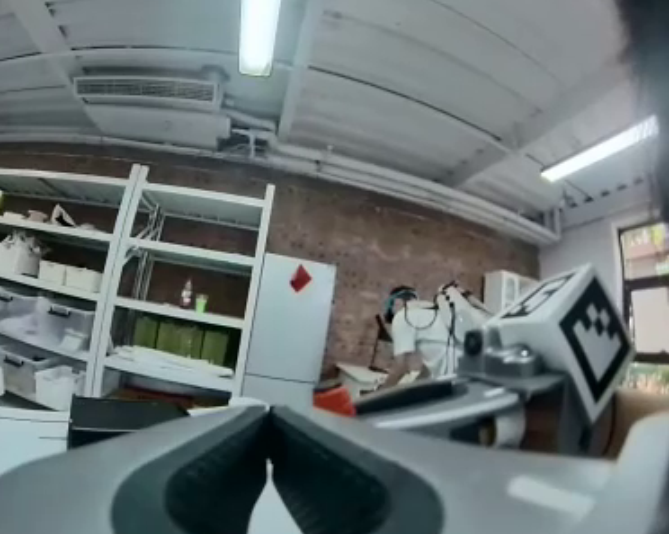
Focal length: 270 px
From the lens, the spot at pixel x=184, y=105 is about 182 cm away.
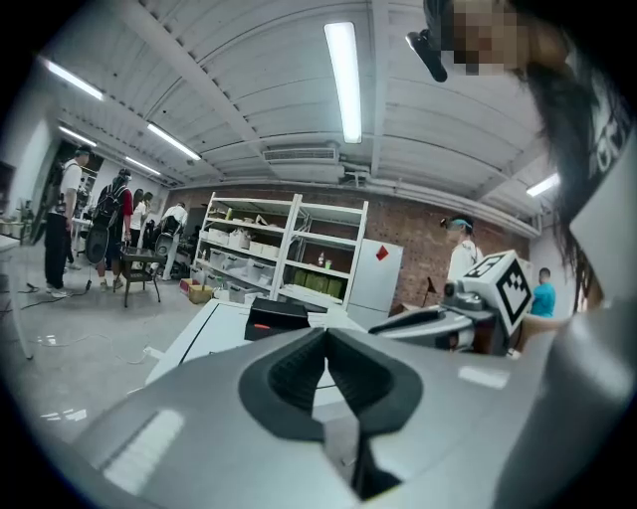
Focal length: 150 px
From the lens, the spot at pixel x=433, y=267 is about 221 cm away.
